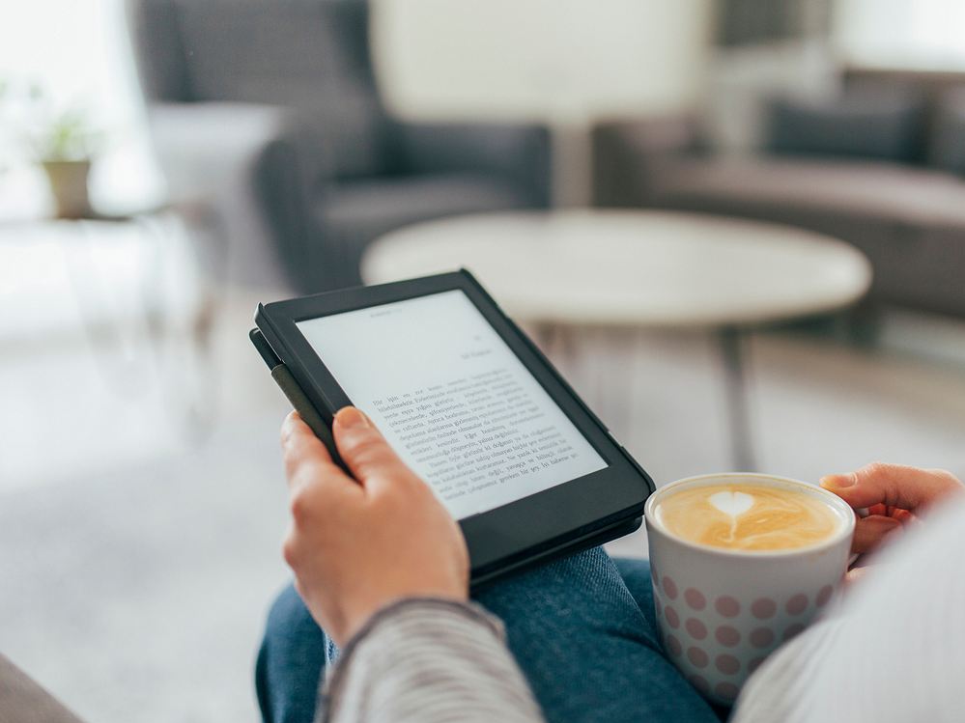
Operator: I'd like to know the width of the white ceramic mug at (740, 591). Report lengths in metres. Format: JSON
Robot: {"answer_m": 0.089}
Operator: How far away does the white ceramic mug at (740, 591) sit from the point where this was shot (metres)? Format: JSON
Robot: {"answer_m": 0.572}
